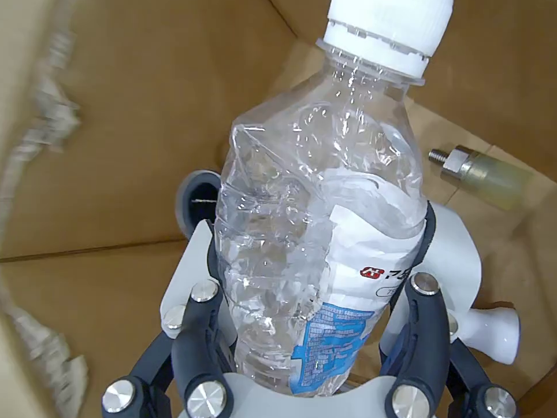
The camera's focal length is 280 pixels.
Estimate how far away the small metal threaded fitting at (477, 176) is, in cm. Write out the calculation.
Physical size ≈ 2.6 cm
Endpoints: (471, 193), (486, 153)
Apparent size = √((486 − 471)² + (193 − 153)²) = 43 px
Distance = focal length × physical size / apparent size = 280 × 2.6 / 43 = 16.9 cm
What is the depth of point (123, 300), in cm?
19.0
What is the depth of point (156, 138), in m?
0.190
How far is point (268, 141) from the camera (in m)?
0.085
